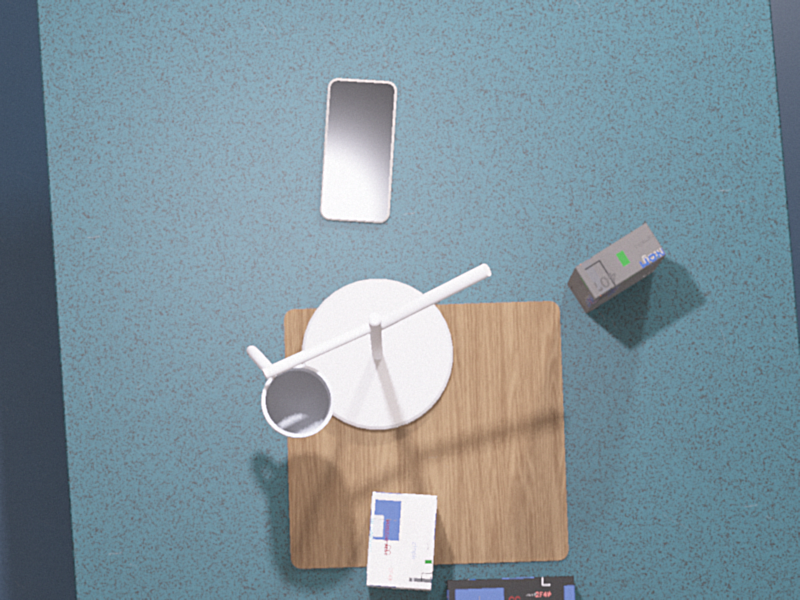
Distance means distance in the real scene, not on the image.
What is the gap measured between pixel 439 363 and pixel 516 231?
16.6 cm

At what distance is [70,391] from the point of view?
3644mm

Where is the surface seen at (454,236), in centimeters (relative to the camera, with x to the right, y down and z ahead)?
(5.8, -6.8, 366.0)

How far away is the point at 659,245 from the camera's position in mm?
3487

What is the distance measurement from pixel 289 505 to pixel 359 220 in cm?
31.2

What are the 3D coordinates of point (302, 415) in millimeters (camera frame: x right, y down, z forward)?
(-97, 115, 3403)

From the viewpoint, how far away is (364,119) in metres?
3.663

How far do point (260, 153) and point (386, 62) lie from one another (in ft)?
0.547

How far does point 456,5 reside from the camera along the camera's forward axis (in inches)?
145.01

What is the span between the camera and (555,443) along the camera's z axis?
11.931 ft

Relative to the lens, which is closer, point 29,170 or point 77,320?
point 77,320

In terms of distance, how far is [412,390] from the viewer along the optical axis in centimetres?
362.8

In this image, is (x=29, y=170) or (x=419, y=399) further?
(x=29, y=170)

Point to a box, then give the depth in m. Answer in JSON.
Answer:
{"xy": [616, 268], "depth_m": 3.484}

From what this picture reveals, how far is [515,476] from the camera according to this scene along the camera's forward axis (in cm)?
363.3

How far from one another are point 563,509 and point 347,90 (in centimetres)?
50.3

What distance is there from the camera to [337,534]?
11.901 ft
